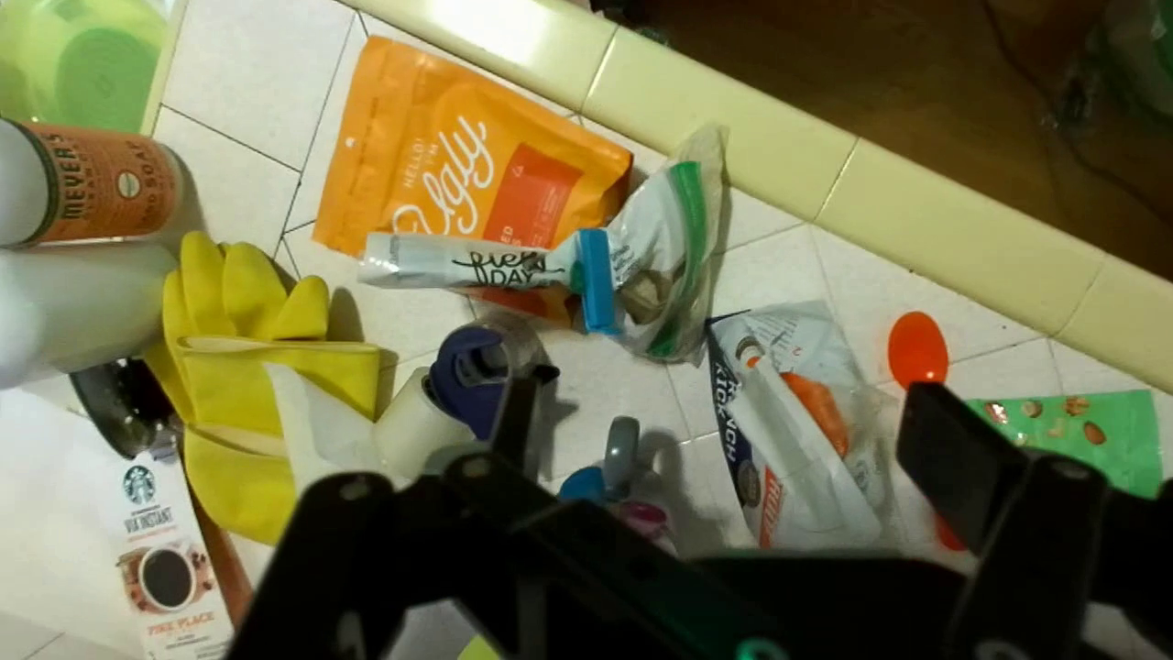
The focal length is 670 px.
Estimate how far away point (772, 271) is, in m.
0.412
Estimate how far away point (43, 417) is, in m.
0.512
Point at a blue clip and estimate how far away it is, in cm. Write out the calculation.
Location: (597, 280)
Edge pixels: (588, 228), (602, 333)
Span in the image = sqrt((602 - 588)**2 + (333 - 228)**2) = 106 px
Actual span ~ 5.7 cm
Distance from the camera = focal length * actual span / span in the image = 670 * 5.7 / 106 = 36.0 cm
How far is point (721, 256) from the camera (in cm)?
41.5
